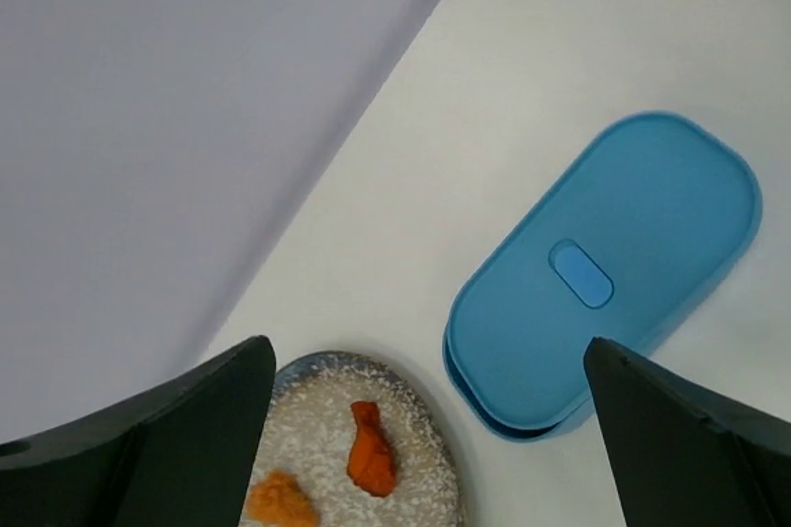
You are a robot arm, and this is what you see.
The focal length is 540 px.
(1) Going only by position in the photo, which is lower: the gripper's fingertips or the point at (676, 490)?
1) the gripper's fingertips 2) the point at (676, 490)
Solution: 2) the point at (676, 490)
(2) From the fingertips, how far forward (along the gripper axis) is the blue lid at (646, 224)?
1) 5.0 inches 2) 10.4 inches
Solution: 1) 5.0 inches
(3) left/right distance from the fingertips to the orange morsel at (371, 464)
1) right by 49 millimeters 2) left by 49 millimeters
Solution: 2) left by 49 millimeters
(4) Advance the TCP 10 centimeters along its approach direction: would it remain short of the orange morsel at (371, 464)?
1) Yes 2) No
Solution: 2) No
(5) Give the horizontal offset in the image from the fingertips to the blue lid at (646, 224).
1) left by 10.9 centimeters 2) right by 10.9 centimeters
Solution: 2) right by 10.9 centimeters
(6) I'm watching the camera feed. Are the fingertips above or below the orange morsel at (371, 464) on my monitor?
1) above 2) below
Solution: 1) above
